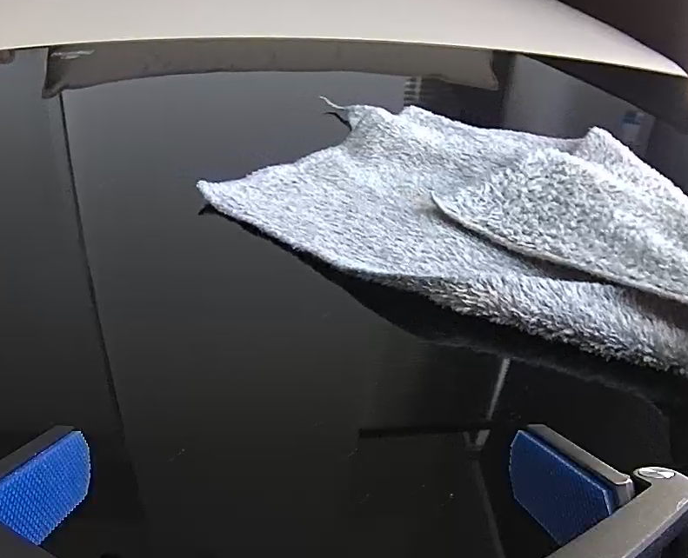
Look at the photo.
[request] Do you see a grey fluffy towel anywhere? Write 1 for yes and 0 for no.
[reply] 1
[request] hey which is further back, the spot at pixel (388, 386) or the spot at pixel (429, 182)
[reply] the spot at pixel (429, 182)
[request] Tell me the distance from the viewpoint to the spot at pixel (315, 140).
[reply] 374 mm
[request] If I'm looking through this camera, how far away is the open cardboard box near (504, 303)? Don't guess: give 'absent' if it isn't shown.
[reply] absent
